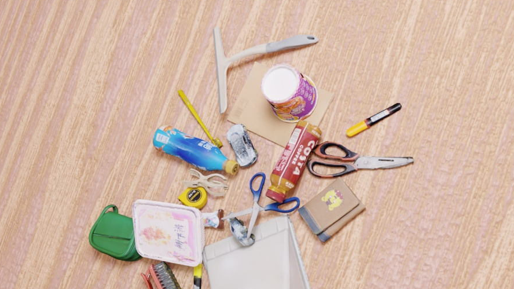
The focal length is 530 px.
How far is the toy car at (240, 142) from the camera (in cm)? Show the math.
Edges: (232, 125), (251, 165)
Physical span: about 10.0 cm
Span in pixels = sqrt((251 - 232)^2 + (165 - 125)^2) = 44 px
Depth = focal length * physical span / span in pixels = 530 * 10.0 / 44 = 120.5 cm
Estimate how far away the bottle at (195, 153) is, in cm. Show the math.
Edges: (154, 132), (237, 170)
Physical span: about 20.9 cm
Span in pixels = sqrt((237 - 154)^2 + (170 - 132)^2) = 91 px
Depth = focal length * physical span / span in pixels = 530 * 20.9 / 91 = 121.7 cm
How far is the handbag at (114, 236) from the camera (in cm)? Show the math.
Edges: (114, 205), (115, 258)
Physical span: about 12.6 cm
Span in pixels = sqrt((115 - 114)^2 + (258 - 205)^2) = 53 px
Depth = focal length * physical span / span in pixels = 530 * 12.6 / 53 = 126.0 cm
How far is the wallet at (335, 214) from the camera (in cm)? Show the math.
Edges: (309, 227), (352, 192)
Physical span: about 11.5 cm
Span in pixels = sqrt((352 - 309)^2 + (227 - 192)^2) = 55 px
Depth = focal length * physical span / span in pixels = 530 * 11.5 / 55 = 110.8 cm
